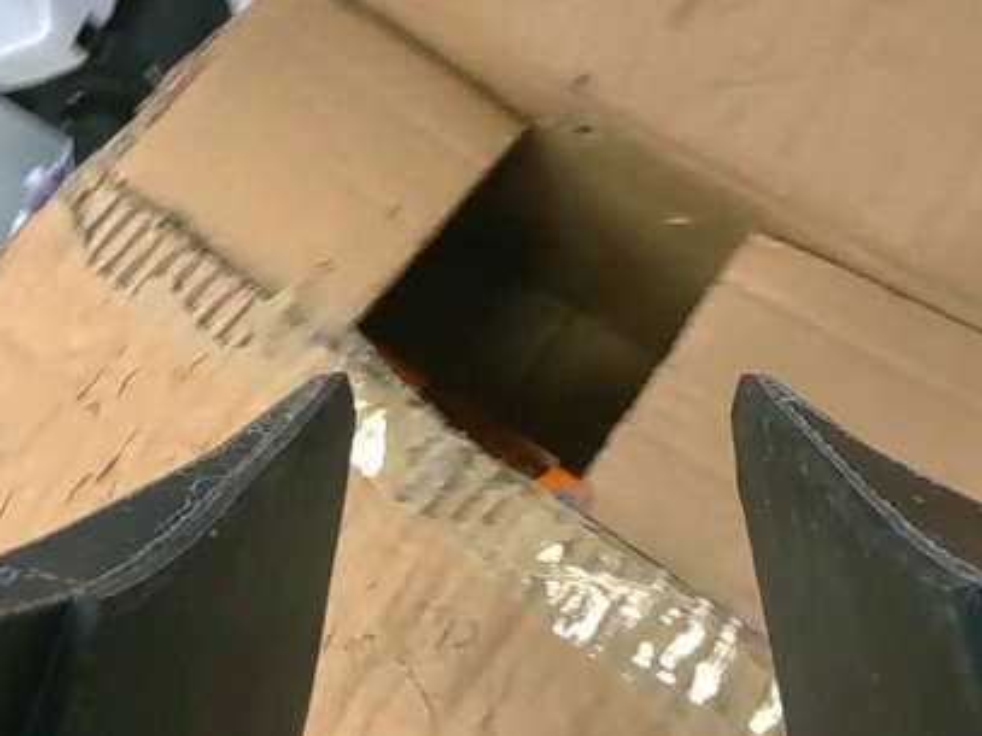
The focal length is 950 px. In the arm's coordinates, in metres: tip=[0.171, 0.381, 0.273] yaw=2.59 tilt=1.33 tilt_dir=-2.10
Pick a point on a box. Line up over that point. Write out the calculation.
Box: at (681, 76)
Spot straight below the gripper: (581, 508)
Offset right in the image ~ 0.029 m
Offset up in the image ~ 0.107 m
Image right, in the arm's axes = (cos(yaw), sin(yaw)) = (cos(2.59), sin(2.59)) = (-0.852, 0.524)
Image up, in the arm's axes = (-sin(yaw), cos(yaw)) = (-0.524, -0.852)
Move = offset right * image right + offset up * image up = 0.029 * (-0.852, 0.524) + 0.107 * (-0.524, -0.852) = (-0.081, -0.076) m
New position = tip + move = (0.171, 0.381) + (-0.081, -0.076) = (0.090, 0.305) m
Length of the move = sqrt((-0.081)**2 + (-0.076)**2) = 0.111 m
Lined up before the move (within 0.02 m)? 0.111 >= 0.02, so no
